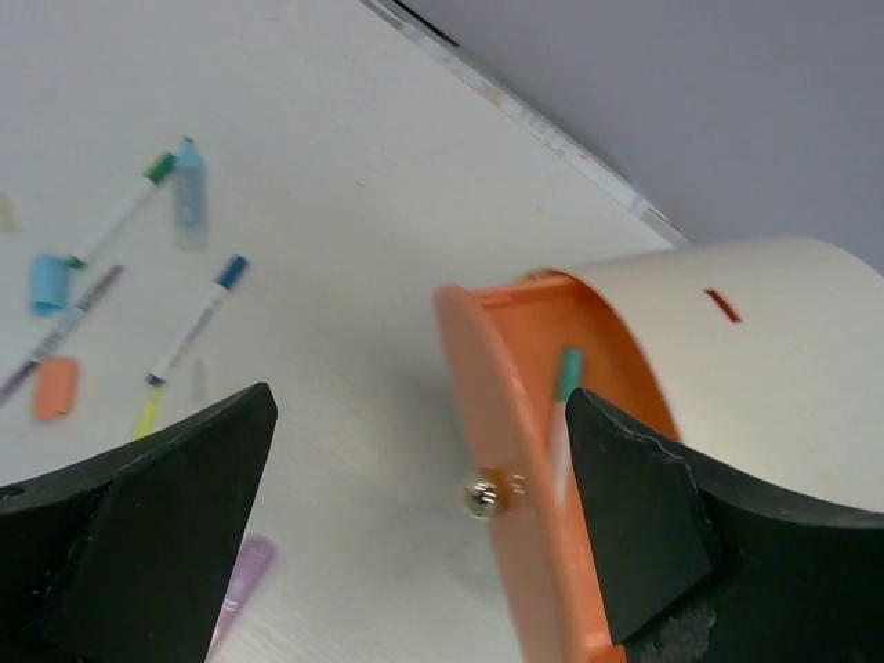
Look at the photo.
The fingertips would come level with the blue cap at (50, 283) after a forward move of 0.203 meters.
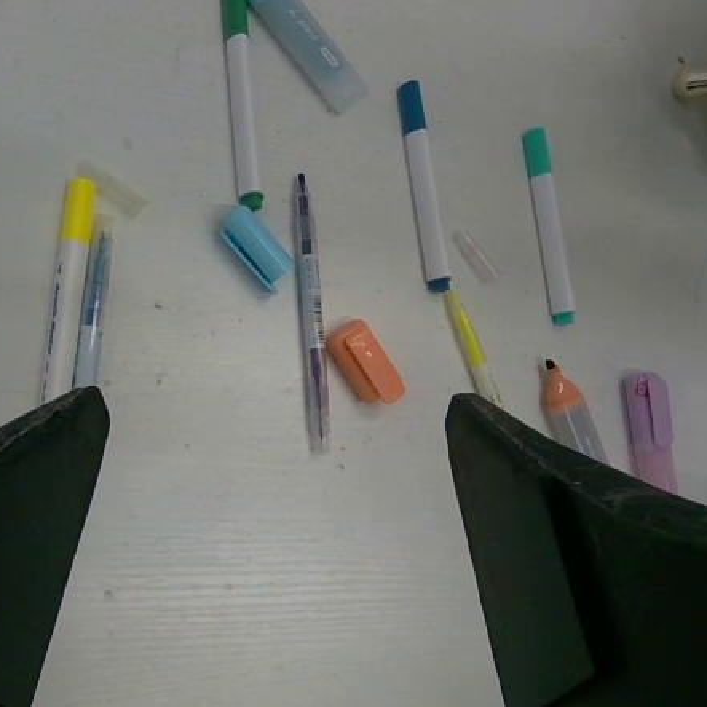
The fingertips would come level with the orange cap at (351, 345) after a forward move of 0.114 meters.
